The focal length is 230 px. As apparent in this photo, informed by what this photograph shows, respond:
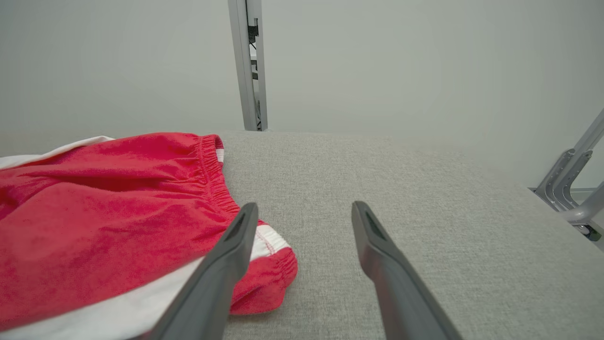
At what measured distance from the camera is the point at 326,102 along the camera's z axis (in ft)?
2.042

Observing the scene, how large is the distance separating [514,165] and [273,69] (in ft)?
2.660

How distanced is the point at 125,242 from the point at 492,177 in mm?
393

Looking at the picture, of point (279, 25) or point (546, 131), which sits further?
point (546, 131)

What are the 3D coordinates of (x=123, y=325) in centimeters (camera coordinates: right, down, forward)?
(-9.8, 7.5, 12.5)

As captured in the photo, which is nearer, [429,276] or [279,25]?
[429,276]

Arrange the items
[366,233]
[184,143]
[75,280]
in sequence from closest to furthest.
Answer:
[366,233], [75,280], [184,143]

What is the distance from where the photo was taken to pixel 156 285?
14.3cm

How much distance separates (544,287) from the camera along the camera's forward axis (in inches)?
6.53

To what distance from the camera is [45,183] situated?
0.574 feet

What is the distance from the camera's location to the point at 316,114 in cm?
64.4

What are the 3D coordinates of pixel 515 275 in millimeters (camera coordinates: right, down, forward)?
(165, 67, 173)

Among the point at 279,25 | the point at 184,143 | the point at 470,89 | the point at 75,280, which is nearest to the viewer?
the point at 75,280

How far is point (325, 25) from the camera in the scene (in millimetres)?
518

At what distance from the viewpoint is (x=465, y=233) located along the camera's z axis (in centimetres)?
20.6

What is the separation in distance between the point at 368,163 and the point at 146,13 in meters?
0.576

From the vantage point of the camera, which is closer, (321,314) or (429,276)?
(321,314)

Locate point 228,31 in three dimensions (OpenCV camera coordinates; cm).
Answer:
(-16.3, -35.3, 51.7)

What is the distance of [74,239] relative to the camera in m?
0.147

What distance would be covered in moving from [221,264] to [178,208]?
12.0cm

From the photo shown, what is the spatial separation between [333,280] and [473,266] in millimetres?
112

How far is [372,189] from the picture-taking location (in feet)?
0.810

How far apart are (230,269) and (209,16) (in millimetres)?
610
